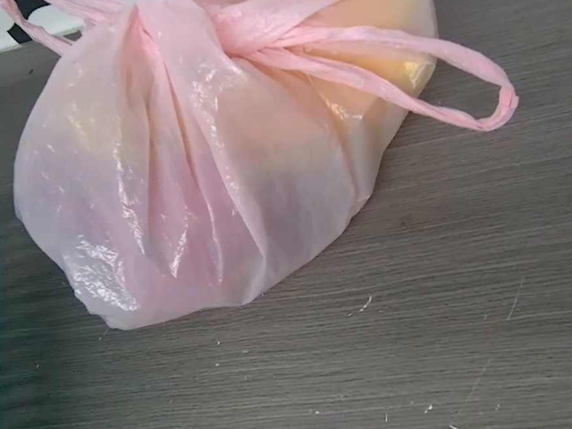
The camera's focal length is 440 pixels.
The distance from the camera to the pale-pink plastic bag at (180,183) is 9.8 inches.
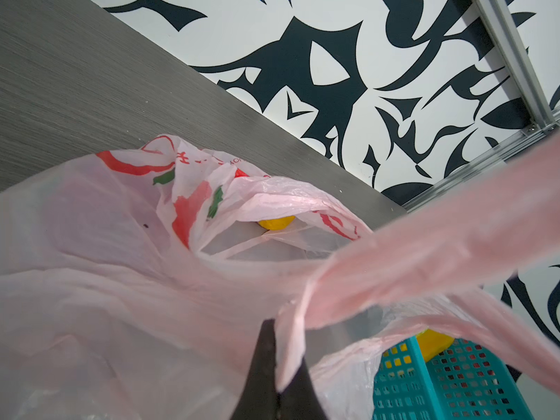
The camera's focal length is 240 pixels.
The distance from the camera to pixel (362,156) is 27.7 inches.
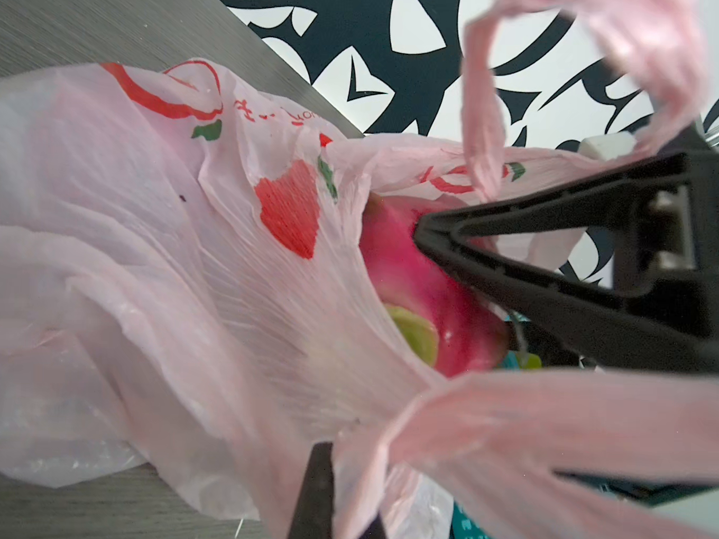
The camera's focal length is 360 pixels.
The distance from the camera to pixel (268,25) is 19.1 inches.
